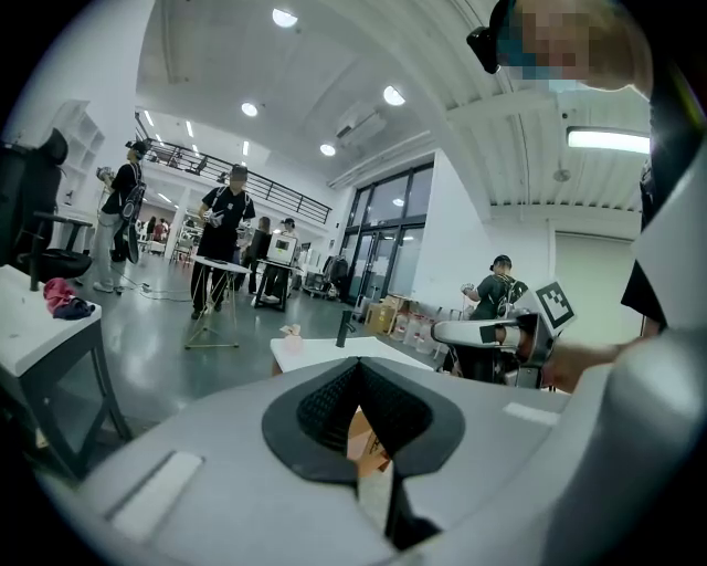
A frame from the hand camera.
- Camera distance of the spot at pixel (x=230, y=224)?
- 1.46 m.
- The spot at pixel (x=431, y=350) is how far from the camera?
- 2.26 m.
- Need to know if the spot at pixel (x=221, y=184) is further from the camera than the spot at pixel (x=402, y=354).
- Yes.
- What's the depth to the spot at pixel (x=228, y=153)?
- 4.49 m.
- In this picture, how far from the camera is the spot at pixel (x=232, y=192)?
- 1.39 m.
